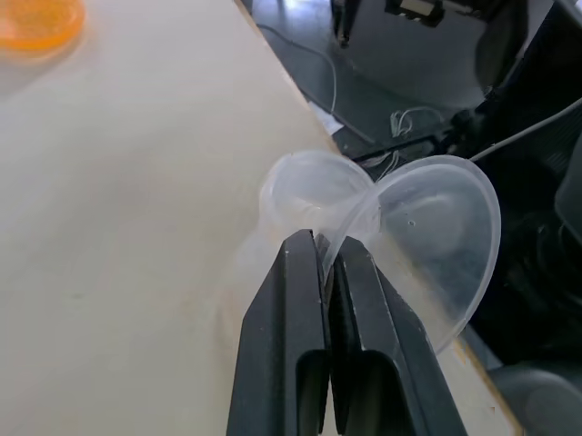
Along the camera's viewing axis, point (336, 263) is 76 mm out.
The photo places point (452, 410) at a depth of 55 mm.
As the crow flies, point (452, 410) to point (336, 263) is 33 mm.
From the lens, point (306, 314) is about 64 mm away.
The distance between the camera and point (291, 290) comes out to 68 mm.
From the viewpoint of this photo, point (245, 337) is 63 mm away.
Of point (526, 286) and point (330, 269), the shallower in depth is point (330, 269).
